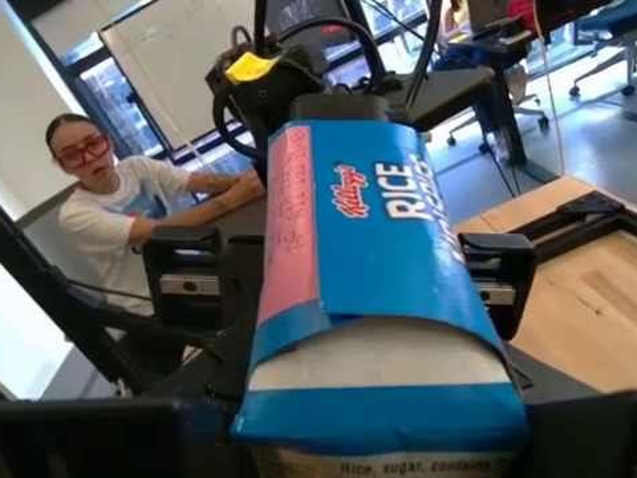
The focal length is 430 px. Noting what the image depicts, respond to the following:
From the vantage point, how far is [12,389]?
2.557 metres

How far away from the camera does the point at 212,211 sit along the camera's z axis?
115.2cm

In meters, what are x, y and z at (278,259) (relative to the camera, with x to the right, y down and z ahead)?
(-0.008, 0.004, 0.082)

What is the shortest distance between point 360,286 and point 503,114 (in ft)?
9.193

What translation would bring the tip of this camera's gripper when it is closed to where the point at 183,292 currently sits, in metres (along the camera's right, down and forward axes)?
(-0.078, 0.009, 0.111)

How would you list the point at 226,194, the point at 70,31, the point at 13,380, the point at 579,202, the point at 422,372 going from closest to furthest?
the point at 422,372 → the point at 579,202 → the point at 226,194 → the point at 13,380 → the point at 70,31

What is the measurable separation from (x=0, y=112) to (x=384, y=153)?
361.4 cm

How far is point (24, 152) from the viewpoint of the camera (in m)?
2.977

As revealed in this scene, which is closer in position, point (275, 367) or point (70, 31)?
point (275, 367)

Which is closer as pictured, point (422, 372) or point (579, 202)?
point (422, 372)

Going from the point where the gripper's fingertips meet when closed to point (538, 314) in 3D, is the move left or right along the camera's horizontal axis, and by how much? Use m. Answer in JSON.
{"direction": "right", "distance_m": 0.262}

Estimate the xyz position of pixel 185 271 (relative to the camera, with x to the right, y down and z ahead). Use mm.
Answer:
(-68, 17, 219)

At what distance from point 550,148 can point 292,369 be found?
9.963 ft

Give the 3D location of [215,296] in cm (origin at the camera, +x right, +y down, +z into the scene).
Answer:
(-5.3, 3.0, 22.1)

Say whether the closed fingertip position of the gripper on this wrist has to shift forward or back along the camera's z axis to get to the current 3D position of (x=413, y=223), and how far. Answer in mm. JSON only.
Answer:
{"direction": "back", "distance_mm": 24}

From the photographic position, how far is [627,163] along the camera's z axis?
2246 millimetres

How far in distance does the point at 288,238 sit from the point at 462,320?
35 mm

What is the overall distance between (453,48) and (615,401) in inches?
116.88

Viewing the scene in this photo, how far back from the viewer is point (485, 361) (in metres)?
0.065

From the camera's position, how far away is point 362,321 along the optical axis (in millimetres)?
68

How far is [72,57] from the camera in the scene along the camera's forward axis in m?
3.063

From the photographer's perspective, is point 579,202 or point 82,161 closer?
point 579,202

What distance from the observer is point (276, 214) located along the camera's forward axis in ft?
0.306

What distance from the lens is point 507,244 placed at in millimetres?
208

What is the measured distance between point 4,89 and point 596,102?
157.59 inches

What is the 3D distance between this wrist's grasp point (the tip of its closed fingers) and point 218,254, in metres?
0.118

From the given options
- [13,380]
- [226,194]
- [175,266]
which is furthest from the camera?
[13,380]
